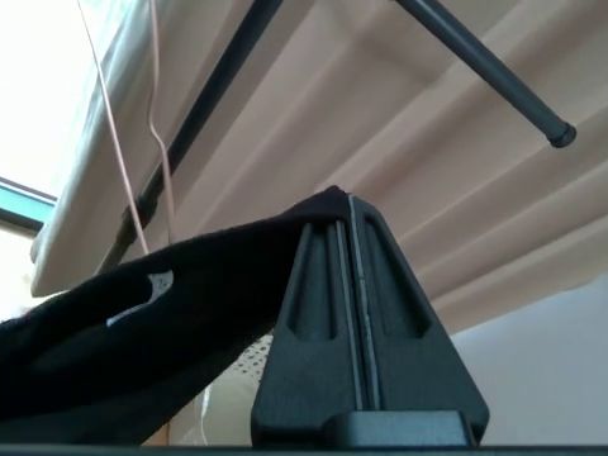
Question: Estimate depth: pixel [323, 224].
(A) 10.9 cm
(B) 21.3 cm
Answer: A

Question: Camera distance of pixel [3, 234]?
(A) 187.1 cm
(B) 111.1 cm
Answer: B

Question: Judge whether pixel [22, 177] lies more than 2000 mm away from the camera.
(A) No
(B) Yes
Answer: A

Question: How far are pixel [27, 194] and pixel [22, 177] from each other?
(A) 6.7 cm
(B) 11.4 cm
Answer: A

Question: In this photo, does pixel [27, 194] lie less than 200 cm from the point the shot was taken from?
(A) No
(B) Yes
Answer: B

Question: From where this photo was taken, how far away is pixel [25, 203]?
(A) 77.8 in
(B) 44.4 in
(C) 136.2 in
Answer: B

